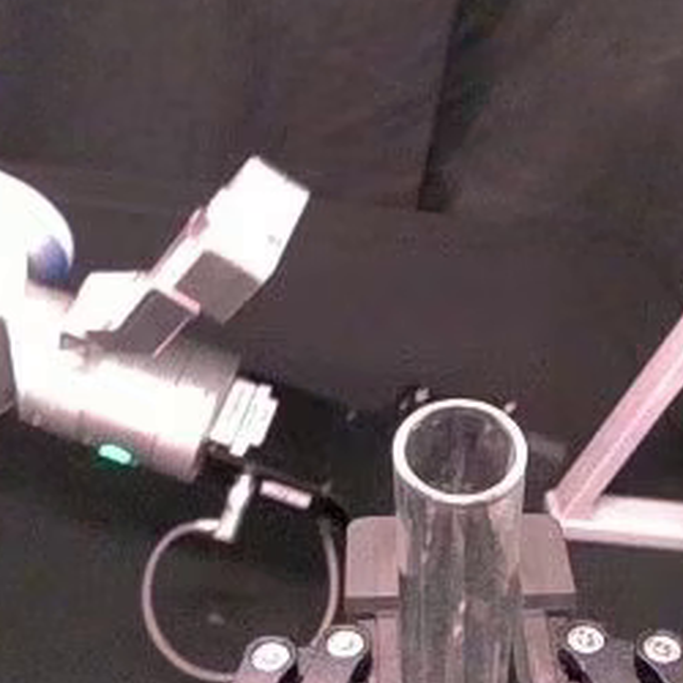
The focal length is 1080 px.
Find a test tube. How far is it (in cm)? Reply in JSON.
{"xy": [457, 446], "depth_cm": 16.3}
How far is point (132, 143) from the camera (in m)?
0.87
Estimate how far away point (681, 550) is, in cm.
61.6
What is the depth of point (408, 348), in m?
0.74
